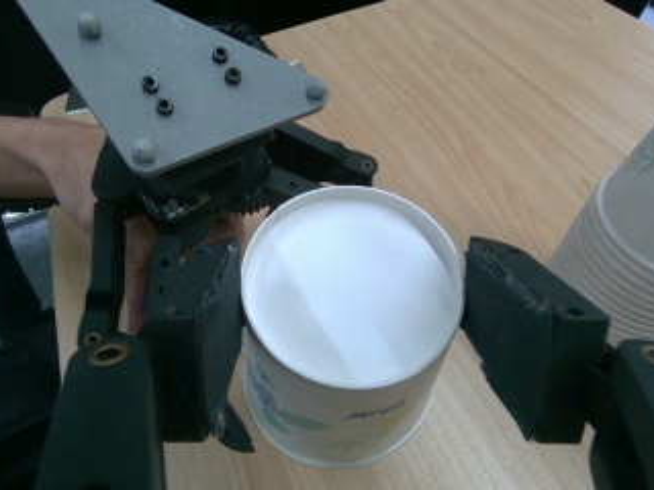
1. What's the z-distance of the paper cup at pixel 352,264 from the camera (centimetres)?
about 10.2 cm
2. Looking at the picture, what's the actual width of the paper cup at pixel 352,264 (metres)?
about 0.043 m
